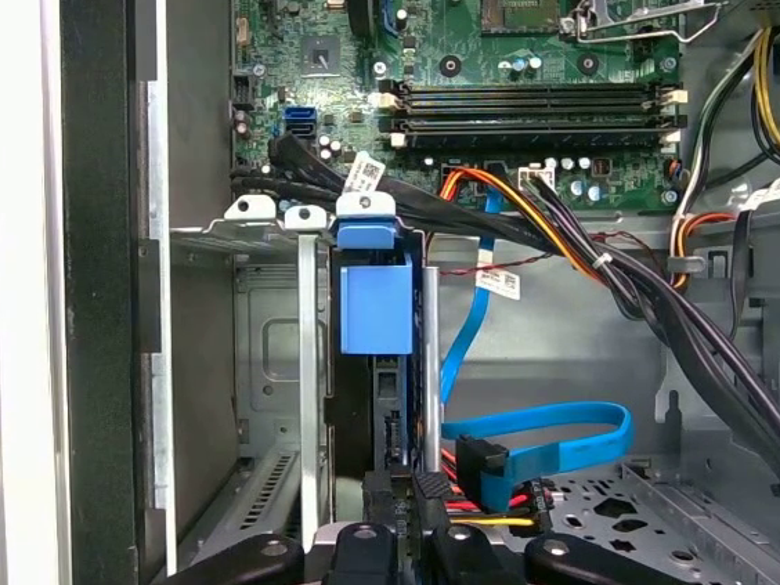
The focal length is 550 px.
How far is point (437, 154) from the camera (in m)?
0.296
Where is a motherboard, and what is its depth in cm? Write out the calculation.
Pixel: (430, 61)
Opposite edges: (234, 80), (679, 80)
Size in pixels = 679 - 234 = 445 px
True size ~ 24.3 cm
Distance from the camera = focal length * true size / size in pixels = 550 * 24.3 / 445 = 30.0 cm
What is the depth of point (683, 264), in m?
0.272
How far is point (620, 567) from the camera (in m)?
0.098
